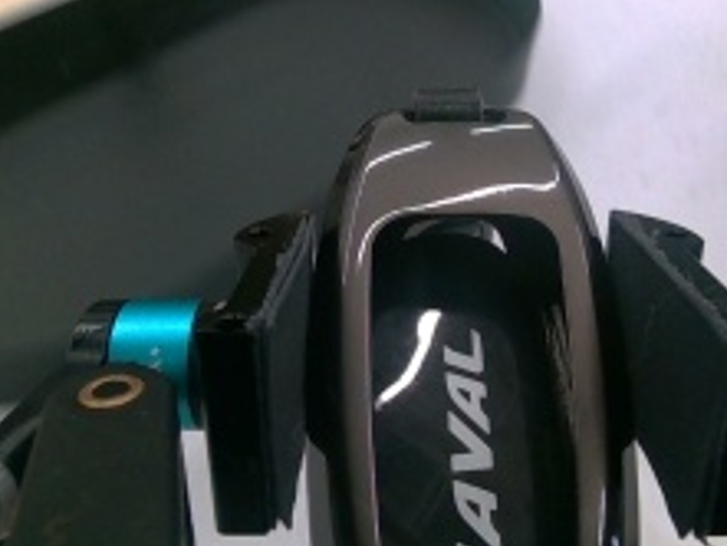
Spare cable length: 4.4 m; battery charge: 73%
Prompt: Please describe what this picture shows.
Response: A glossy black and grey-brown car key fob with silver lettering sits between the black jaws of a gripper that has a bright blue part on the left, with a dark surface and a pale area behind.

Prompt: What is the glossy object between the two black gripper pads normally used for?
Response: Locking, unlocking and starting a car

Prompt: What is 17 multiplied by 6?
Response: 102

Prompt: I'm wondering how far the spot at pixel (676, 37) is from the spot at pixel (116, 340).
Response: 33.0 cm

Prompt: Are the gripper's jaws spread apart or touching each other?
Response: The jaws are spread apart, with an object between them.

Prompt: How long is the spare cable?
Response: 4.4 m

